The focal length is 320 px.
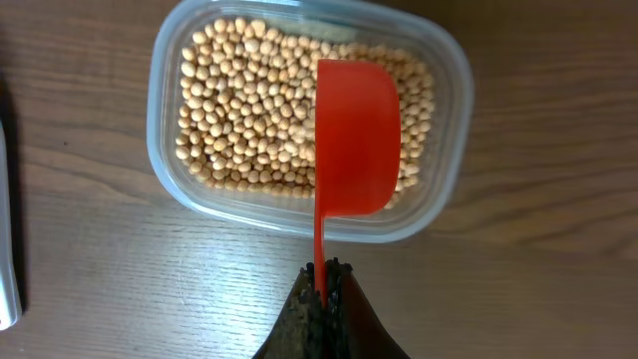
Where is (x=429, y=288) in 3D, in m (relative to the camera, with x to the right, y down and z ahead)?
(0.090, 0.088, 0.257)

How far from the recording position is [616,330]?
0.262 metres

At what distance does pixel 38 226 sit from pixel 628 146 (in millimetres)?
450

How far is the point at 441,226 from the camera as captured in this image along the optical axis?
0.811 feet

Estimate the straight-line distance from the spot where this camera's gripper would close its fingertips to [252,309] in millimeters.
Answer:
189

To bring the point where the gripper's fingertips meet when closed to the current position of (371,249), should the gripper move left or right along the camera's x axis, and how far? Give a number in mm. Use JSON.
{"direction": "right", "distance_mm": 43}

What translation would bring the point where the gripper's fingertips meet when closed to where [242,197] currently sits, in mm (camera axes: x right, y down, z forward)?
(-42, -23, 90)

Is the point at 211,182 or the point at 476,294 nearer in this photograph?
the point at 211,182

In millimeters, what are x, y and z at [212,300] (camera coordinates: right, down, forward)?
(-83, 100, 261)

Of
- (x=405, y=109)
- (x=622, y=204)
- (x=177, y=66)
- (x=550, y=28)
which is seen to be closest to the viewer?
(x=177, y=66)

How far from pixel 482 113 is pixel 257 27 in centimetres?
16.6

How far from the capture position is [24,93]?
23.0 centimetres

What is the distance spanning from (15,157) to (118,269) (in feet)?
0.368

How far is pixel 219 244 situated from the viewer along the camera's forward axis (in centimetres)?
25.2

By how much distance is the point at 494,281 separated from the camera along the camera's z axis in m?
0.255

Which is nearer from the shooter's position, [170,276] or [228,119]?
[228,119]

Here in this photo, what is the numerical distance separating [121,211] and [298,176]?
0.491 ft

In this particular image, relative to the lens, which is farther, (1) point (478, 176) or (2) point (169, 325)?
(2) point (169, 325)

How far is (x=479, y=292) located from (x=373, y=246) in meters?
0.095

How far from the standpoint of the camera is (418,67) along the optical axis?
17.5 cm

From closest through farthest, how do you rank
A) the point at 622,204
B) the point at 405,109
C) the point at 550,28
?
the point at 405,109 → the point at 550,28 → the point at 622,204

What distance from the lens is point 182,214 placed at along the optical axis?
9.73 inches

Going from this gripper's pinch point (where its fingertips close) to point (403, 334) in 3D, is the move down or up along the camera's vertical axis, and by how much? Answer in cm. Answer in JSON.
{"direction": "down", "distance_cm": 9.4}

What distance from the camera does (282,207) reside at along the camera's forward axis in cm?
18.0

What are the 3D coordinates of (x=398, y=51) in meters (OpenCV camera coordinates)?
(0.044, -0.067, 0.172)

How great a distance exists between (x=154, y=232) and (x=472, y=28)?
10.86 inches

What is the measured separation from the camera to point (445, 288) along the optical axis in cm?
25.7
